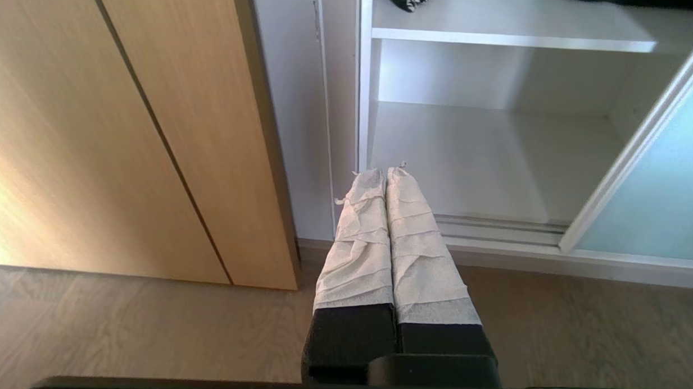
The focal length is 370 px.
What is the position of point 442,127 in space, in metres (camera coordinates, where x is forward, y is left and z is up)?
(1.187, -0.307, 0.215)

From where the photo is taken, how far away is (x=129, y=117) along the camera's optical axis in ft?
1.647

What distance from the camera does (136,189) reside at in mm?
617

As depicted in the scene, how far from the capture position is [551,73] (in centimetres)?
114.1

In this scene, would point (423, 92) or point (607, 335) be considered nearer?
point (607, 335)

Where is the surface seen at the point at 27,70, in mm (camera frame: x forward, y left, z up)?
(464, 406, 158)

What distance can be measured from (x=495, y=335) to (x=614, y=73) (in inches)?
35.44

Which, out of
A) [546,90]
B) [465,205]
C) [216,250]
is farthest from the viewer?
[546,90]

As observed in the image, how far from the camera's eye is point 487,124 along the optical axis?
1193mm

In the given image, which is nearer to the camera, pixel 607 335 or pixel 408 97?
pixel 607 335

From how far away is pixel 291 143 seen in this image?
0.664m

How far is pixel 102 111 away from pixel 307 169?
34.1 centimetres

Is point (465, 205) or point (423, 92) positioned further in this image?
point (423, 92)

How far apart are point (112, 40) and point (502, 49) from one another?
3.422ft

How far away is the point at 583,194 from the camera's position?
0.966 m

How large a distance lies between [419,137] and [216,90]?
0.796 metres

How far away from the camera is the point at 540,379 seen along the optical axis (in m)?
0.716

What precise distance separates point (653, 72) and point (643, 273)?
55.6 centimetres

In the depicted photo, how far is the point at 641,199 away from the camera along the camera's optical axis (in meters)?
0.708

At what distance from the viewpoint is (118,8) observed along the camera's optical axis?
1.289 ft

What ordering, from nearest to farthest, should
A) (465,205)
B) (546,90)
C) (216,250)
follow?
1. (216,250)
2. (465,205)
3. (546,90)

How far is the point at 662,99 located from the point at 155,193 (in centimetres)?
81.8

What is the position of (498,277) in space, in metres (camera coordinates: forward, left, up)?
(0.885, -0.369, -0.202)
